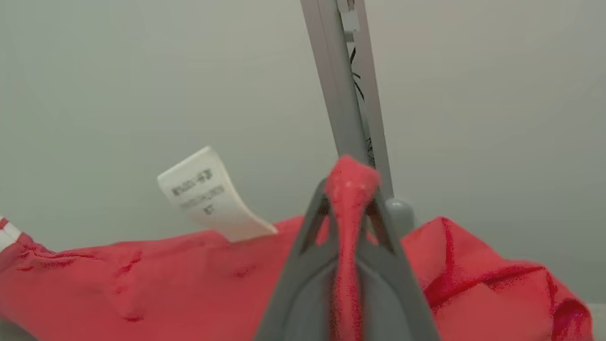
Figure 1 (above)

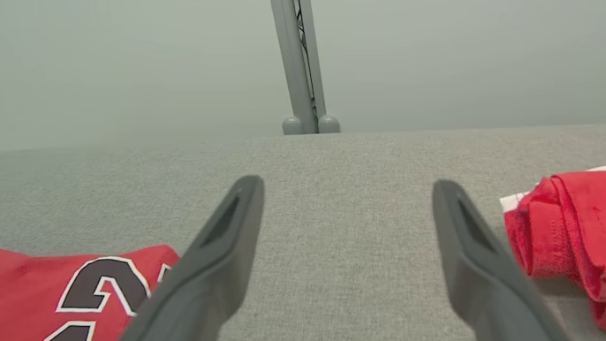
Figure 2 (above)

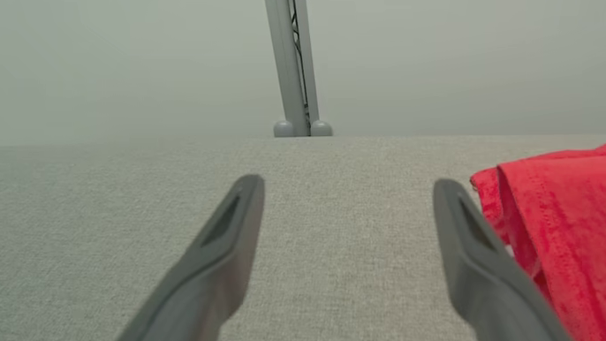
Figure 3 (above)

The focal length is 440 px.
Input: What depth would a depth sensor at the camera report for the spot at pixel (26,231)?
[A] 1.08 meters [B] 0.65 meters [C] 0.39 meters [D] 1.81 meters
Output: [C] 0.39 meters
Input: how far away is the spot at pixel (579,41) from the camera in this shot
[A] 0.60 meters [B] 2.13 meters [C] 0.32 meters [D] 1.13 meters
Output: [A] 0.60 meters
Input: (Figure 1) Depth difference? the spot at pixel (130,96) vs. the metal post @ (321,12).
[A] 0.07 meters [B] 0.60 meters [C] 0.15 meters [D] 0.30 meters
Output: [C] 0.15 meters
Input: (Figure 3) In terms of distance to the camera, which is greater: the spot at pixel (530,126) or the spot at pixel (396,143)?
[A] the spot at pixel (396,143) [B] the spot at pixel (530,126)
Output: [B] the spot at pixel (530,126)
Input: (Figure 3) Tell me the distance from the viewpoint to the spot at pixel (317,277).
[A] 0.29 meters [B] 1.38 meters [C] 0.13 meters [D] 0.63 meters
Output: [A] 0.29 meters
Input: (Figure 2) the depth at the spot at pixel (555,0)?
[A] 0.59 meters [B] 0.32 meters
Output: [A] 0.59 meters
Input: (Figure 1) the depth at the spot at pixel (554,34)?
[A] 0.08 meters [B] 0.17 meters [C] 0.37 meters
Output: [C] 0.37 meters
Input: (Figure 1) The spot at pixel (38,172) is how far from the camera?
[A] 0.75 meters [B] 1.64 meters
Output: [A] 0.75 meters
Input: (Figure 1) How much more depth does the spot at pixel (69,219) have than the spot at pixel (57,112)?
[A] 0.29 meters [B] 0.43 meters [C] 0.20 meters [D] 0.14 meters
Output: [D] 0.14 meters
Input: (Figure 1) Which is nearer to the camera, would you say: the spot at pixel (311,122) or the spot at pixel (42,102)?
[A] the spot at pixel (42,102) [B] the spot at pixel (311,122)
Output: [B] the spot at pixel (311,122)
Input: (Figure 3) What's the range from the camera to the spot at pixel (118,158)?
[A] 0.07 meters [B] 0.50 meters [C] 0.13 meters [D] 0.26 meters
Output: [B] 0.50 meters
